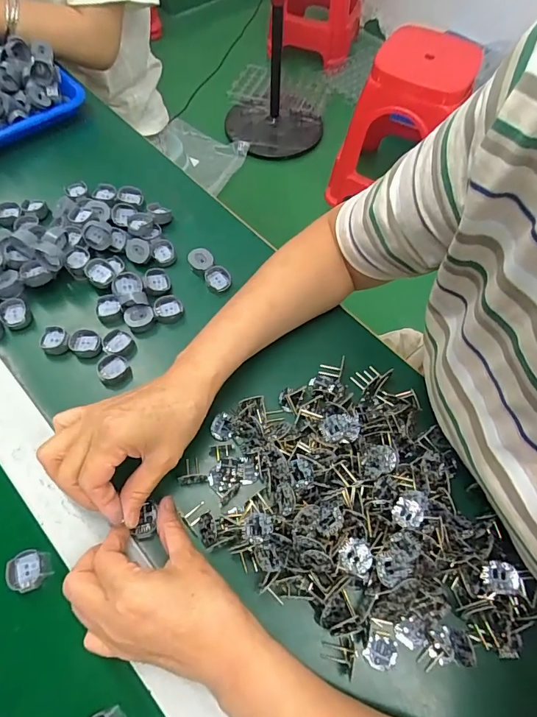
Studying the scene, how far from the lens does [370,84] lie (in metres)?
1.153

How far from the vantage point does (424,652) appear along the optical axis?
1.028 feet

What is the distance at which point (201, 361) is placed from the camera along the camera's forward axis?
34.1 cm

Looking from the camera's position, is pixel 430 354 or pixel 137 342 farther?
pixel 137 342

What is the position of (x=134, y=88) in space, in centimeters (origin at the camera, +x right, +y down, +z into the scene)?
(-24.9, -50.0, 77.2)

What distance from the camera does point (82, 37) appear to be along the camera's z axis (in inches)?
23.53

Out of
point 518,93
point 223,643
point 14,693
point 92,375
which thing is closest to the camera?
point 518,93

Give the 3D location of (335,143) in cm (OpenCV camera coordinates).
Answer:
(25.2, -81.3, 157.7)

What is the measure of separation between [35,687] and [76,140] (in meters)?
0.599

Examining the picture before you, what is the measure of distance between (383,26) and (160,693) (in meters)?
2.521

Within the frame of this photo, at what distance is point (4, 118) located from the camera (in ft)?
1.677

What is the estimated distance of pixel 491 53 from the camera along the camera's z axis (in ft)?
4.763

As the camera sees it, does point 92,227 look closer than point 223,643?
No

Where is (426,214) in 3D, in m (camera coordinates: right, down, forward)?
(0.115, -0.105, 0.302)

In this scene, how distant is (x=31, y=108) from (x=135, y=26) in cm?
30.1

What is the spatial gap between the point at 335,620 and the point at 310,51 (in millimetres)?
2122

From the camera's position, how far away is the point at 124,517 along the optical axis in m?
0.313

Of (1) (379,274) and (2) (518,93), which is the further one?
(1) (379,274)

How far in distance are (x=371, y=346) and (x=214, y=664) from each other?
0.994ft

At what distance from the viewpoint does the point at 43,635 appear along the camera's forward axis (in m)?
0.326

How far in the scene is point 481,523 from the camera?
342 millimetres

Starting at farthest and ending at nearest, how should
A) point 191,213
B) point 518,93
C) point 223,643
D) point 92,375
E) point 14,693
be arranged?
point 191,213 > point 92,375 > point 14,693 > point 223,643 > point 518,93

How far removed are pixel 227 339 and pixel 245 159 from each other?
4.599ft
